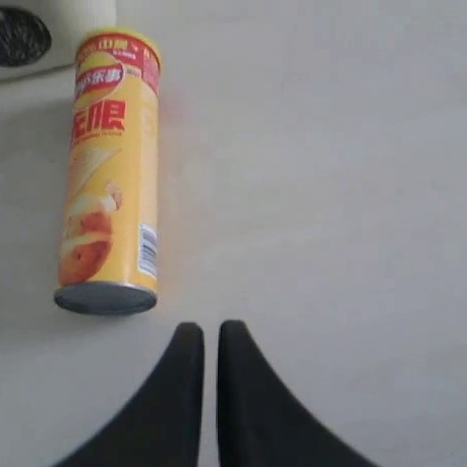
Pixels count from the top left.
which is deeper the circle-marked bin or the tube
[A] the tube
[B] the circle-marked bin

B

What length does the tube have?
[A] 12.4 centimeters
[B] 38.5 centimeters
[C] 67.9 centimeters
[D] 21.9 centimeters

D

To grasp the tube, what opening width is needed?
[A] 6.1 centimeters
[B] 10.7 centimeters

A

